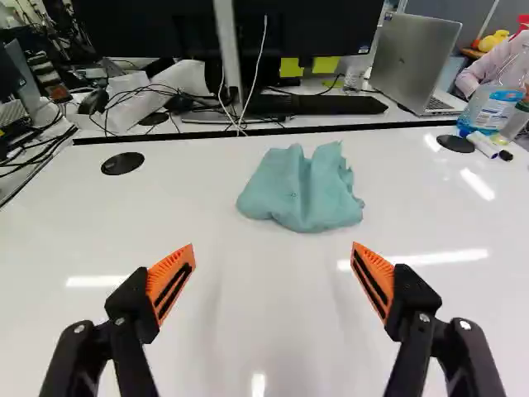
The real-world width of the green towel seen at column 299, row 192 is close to 0.211 m.
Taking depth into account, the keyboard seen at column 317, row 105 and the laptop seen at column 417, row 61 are 0.307 m apart.
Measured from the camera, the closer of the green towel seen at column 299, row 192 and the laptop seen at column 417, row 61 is the green towel.
